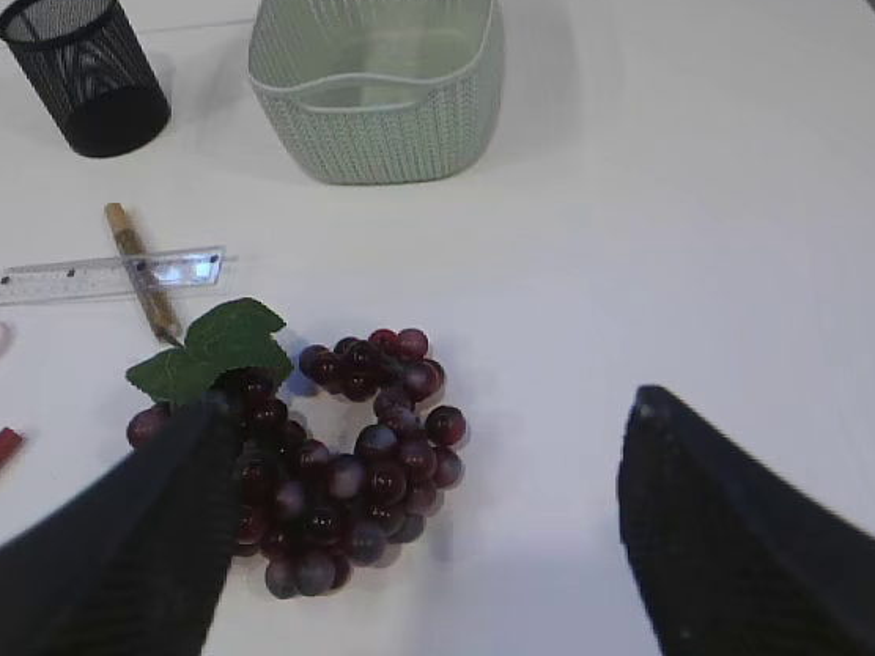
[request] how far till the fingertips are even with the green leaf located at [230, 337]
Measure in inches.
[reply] 8 inches
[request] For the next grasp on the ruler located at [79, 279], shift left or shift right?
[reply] left
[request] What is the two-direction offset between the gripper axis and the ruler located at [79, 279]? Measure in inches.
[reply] left: 8 inches, then down: 6 inches
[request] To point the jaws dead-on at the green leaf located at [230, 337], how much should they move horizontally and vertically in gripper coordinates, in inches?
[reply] left: 3 inches, then down: 4 inches
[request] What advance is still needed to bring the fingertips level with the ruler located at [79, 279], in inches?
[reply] 13 inches
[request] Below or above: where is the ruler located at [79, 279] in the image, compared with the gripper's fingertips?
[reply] above
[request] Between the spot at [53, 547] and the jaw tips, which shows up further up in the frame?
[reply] the jaw tips
